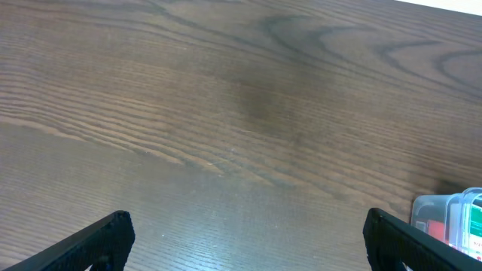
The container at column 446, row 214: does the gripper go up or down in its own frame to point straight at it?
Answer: Down
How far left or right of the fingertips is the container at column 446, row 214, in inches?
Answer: Right: 9.8 in
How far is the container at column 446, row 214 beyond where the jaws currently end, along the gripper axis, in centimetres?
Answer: ~15.3 cm
